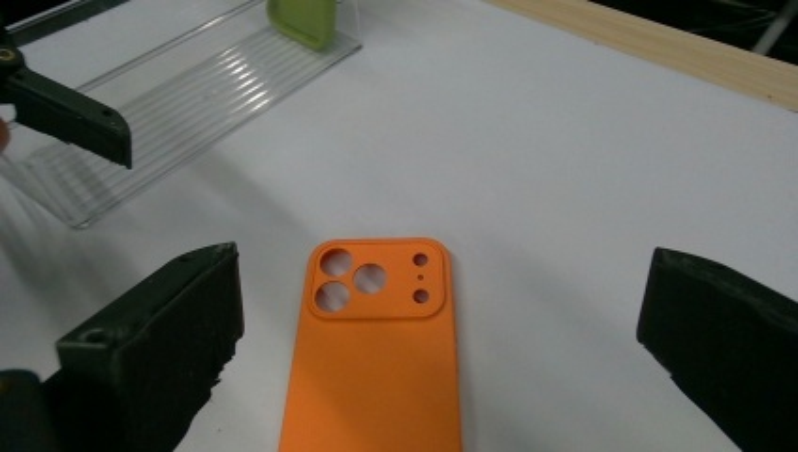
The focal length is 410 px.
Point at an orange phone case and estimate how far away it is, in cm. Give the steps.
Location: (377, 343)
Edges: (296, 344), (456, 344)
Apparent span = 456 − 296 = 160 px
Actual span ≈ 7.4 cm
Depth = focal length × actual span ÷ apparent span = 410 × 7.4 ÷ 160 = 19.0 cm
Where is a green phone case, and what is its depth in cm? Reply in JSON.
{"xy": [303, 21], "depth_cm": 33.9}
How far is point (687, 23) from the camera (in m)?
1.19
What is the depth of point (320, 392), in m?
0.18
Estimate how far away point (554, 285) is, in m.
0.21
